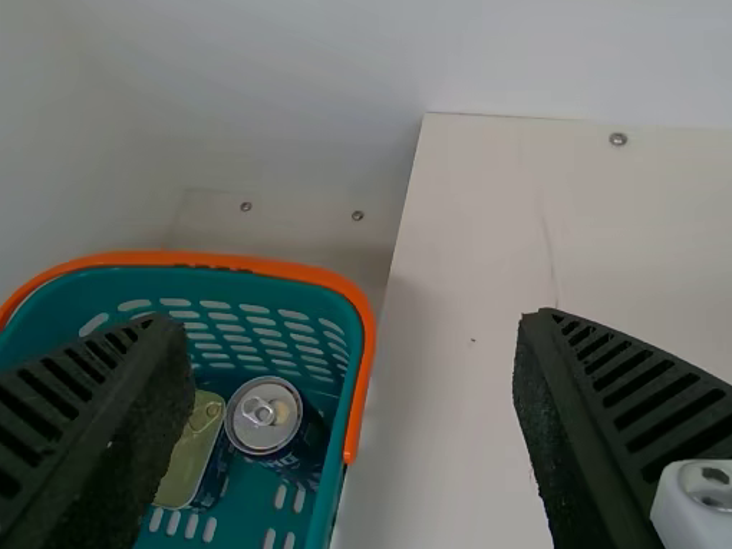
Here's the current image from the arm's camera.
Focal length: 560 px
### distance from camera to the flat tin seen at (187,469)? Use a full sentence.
The flat tin seen at (187,469) is at a depth of 18.7 inches.

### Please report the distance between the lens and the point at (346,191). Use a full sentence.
The estimated depth of the point at (346,191) from the camera is 25.3 inches.

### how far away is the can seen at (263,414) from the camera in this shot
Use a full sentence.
The can seen at (263,414) is at a depth of 15.1 inches.

